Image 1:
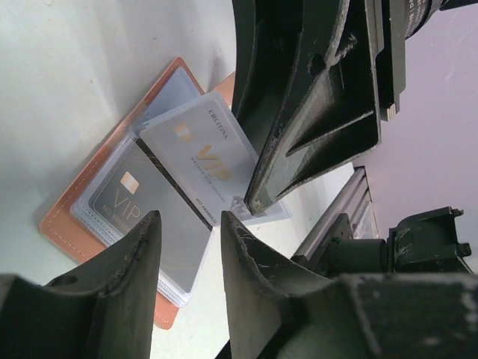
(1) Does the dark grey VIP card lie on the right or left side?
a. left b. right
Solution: a
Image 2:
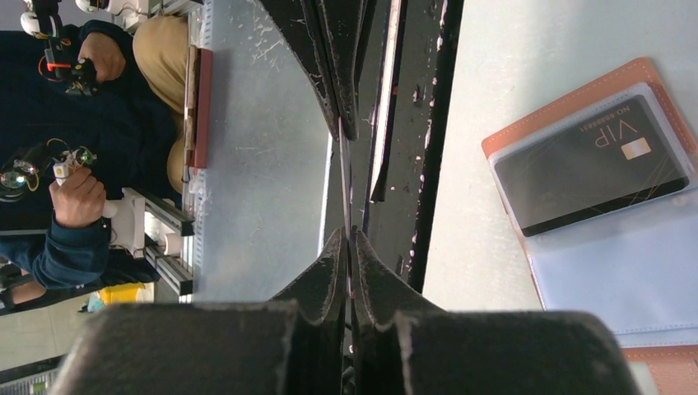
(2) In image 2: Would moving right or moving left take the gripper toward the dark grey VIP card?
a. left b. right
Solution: b
